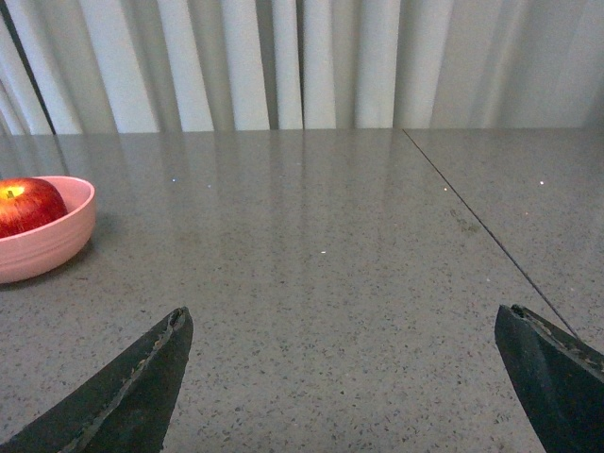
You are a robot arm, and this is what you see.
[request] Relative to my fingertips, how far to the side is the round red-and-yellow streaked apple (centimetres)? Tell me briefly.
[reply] Just about 24.9 cm to the left.
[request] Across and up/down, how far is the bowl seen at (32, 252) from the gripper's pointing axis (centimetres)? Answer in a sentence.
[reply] It's 22.1 cm to the left and 9.1 cm down in the gripper's frame.
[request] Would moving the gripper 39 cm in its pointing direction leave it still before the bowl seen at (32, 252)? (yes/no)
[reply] No.
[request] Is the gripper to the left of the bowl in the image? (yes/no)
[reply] No.
